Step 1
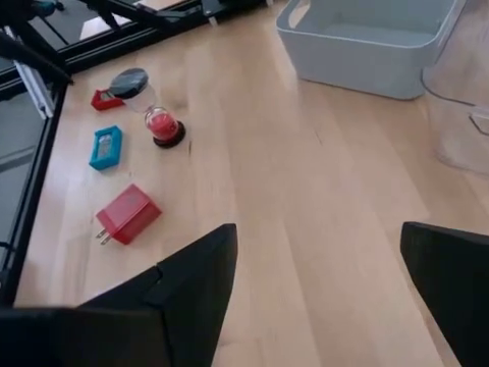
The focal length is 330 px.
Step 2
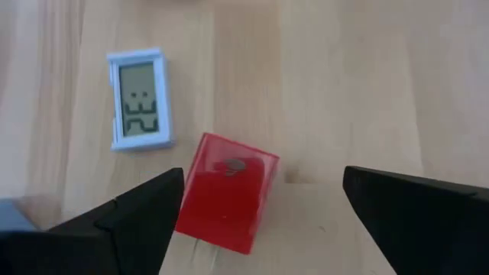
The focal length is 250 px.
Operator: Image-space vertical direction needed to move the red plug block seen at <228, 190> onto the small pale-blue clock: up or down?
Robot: up
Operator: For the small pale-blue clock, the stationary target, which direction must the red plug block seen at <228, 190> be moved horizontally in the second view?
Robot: left
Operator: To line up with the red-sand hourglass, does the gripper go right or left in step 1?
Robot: left
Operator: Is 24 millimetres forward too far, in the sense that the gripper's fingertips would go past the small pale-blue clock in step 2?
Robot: no
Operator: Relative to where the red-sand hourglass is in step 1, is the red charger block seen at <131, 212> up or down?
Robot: down
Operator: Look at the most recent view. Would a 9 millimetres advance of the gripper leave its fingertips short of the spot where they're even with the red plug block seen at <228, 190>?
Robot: yes
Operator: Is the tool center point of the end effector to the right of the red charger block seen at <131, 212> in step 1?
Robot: yes
